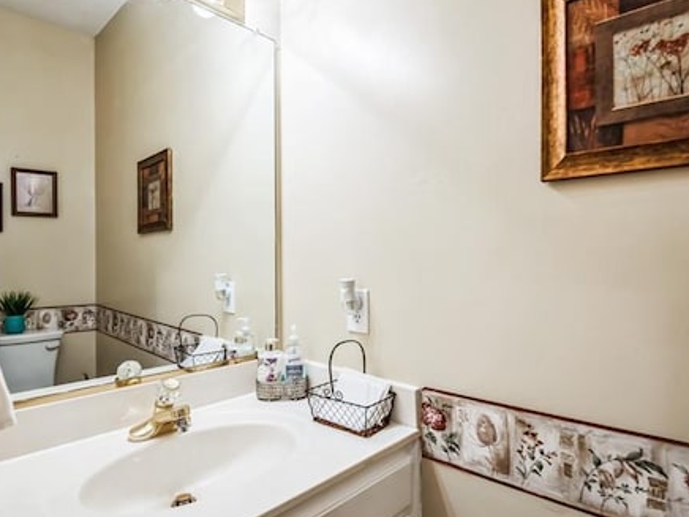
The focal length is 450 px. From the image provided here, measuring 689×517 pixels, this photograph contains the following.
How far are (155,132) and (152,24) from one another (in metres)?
0.30

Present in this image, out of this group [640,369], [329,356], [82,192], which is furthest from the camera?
[329,356]

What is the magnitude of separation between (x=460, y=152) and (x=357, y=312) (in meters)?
0.51

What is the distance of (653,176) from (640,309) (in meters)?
0.24

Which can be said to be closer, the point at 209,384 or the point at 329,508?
the point at 329,508

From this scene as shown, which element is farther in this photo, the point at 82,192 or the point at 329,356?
the point at 329,356

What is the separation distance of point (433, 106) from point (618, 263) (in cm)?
54

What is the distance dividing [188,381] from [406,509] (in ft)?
2.18

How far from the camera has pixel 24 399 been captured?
0.97m

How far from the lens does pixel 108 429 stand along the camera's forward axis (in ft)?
3.55

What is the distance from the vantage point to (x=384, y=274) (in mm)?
1217

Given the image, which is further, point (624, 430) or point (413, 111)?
point (413, 111)

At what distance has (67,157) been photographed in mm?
1082

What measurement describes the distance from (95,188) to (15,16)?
41 cm

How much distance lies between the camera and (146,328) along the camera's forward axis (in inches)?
48.2

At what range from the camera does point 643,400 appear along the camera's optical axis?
852mm

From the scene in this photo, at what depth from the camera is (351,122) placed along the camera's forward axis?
4.20ft

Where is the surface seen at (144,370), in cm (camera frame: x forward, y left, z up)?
(118, 54, -30)

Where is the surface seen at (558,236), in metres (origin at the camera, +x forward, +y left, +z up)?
(0.93, -0.44, 0.05)

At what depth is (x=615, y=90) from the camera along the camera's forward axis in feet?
2.82

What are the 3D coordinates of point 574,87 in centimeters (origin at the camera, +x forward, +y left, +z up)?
(91, -46, 34)

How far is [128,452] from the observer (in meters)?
1.00

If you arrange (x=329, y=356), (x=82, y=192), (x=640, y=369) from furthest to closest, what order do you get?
(x=329, y=356), (x=82, y=192), (x=640, y=369)
